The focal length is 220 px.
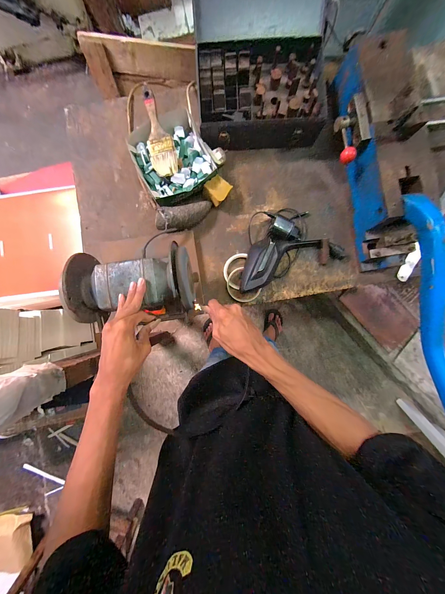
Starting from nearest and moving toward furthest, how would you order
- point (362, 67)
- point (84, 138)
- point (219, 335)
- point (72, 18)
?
1. point (219, 335)
2. point (362, 67)
3. point (84, 138)
4. point (72, 18)

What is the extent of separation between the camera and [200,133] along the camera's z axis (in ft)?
1.696

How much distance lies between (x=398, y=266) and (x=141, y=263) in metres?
0.615

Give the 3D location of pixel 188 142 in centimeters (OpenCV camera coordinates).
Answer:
(-8.3, -37.9, 52.9)

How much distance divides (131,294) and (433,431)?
165.6 centimetres

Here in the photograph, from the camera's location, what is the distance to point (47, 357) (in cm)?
89.0

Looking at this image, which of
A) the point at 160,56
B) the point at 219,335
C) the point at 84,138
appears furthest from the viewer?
the point at 160,56

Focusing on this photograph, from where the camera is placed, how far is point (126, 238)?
562 millimetres

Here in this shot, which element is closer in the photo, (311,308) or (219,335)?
(219,335)

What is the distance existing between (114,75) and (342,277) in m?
1.081

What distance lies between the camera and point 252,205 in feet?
1.834

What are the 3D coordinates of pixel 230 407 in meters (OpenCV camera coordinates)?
(0.016, 0.207, 0.403)

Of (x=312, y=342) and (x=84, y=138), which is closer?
(x=84, y=138)

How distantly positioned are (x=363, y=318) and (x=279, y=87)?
3.624 feet

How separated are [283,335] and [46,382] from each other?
1.165 m

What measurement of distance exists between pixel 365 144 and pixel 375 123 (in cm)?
3.6

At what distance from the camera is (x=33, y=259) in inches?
45.16

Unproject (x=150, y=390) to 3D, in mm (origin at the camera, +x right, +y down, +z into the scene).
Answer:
(-447, 579, 1339)

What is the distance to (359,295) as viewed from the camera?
117.7cm

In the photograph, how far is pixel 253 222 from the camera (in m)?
0.561

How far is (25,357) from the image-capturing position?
2.658 ft

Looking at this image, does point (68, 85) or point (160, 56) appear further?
point (68, 85)

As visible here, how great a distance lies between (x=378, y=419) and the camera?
52.50 inches
